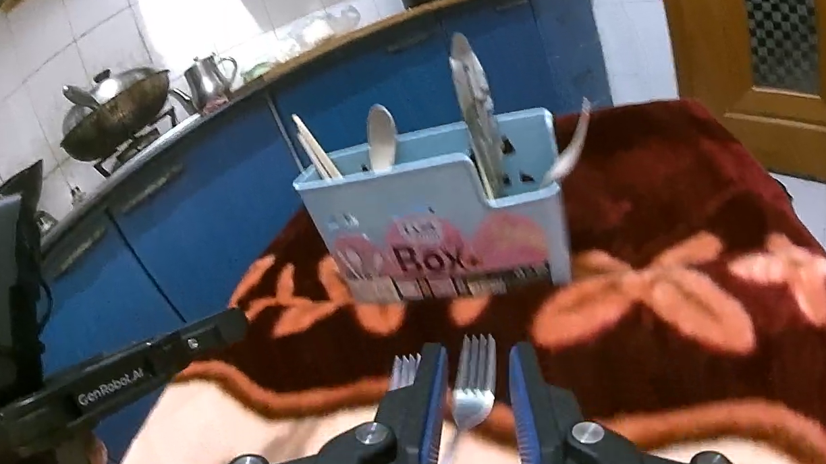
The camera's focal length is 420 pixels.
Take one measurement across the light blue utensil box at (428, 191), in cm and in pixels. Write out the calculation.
Physical size ~ 12.8 cm
Edges: (419, 131), (445, 297)
Size in pixels = sqrt((445 - 419)**2 + (297 - 131)**2) = 168 px
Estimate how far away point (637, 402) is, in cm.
19.3
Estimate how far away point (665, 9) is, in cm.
114.1
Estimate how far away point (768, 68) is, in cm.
102.2
